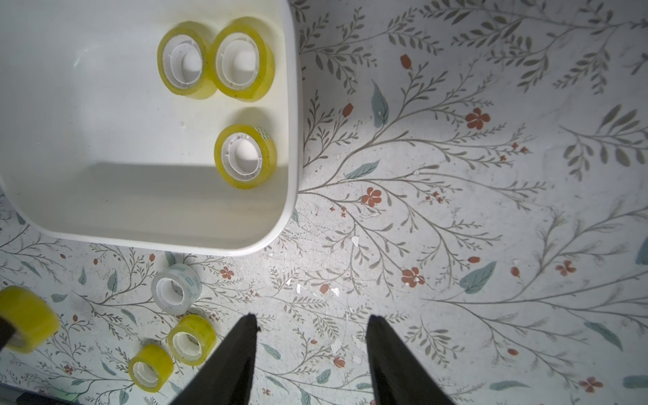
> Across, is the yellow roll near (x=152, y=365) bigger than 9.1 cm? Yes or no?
No
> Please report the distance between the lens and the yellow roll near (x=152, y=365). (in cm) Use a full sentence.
Along the camera's viewing axis, the yellow roll near (x=152, y=365) is 27 cm out.
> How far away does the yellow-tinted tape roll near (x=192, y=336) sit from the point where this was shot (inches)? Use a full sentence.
In camera coordinates, the yellow-tinted tape roll near (x=192, y=336) has a depth of 10 in.
